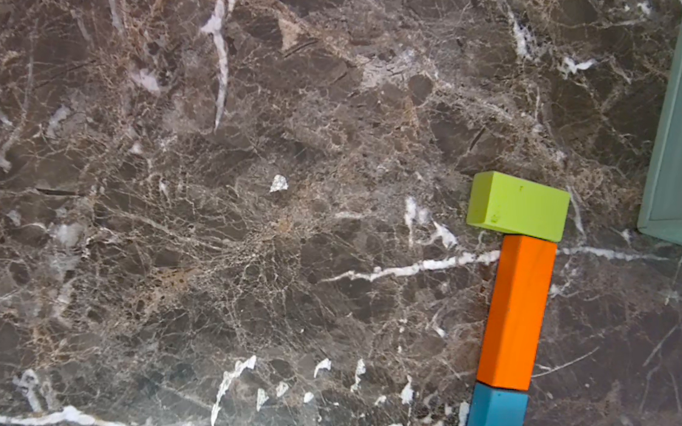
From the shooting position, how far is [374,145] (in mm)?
254

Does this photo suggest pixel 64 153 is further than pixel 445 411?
No

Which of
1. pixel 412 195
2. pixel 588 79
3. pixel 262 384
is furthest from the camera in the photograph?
pixel 588 79

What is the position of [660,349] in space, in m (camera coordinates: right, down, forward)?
(0.234, 0.101, 0.368)

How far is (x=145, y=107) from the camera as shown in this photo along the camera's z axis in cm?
19.2

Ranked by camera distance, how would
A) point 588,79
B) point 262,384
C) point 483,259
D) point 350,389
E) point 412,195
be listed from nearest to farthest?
point 262,384 → point 350,389 → point 412,195 → point 483,259 → point 588,79

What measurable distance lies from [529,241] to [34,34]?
11.52 inches

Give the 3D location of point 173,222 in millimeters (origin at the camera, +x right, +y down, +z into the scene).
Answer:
(-86, 4, 197)

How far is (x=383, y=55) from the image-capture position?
0.845 ft

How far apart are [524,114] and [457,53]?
61mm

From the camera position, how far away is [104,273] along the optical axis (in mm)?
179

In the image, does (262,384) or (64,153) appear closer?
(64,153)

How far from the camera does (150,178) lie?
192 millimetres

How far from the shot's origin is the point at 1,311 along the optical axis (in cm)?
15.6

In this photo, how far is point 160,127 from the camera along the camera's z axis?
19.5cm

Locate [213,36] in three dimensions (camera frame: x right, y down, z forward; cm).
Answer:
(-6.6, -8.4, 21.0)

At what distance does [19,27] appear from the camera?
0.167 meters

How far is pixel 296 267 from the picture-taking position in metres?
0.228

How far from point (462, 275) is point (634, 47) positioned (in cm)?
19.5

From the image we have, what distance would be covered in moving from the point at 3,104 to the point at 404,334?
24.4 cm

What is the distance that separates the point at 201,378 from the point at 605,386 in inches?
11.79

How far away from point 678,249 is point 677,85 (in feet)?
0.364

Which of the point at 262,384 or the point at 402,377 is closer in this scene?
the point at 262,384
